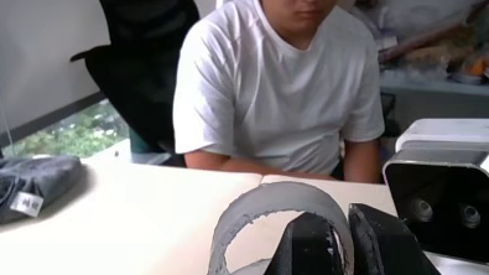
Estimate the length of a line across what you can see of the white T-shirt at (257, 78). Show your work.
Physical size ≈ 45.7 cm
Opposite edges: (178, 66), (379, 98)
Apparent size = √((379 − 178)² + (98 − 66)²) = 204 px
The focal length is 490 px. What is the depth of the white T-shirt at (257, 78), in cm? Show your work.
Distance = focal length × physical size ÷ apparent size = 490 × 45.7 ÷ 204 = 109.8 cm
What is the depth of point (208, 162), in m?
1.01
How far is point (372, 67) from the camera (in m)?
1.09
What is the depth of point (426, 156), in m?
0.17
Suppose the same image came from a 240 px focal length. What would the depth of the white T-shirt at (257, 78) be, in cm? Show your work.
Distance = focal length × physical size ÷ apparent size = 240 × 45.7 ÷ 204 = 53.8 cm
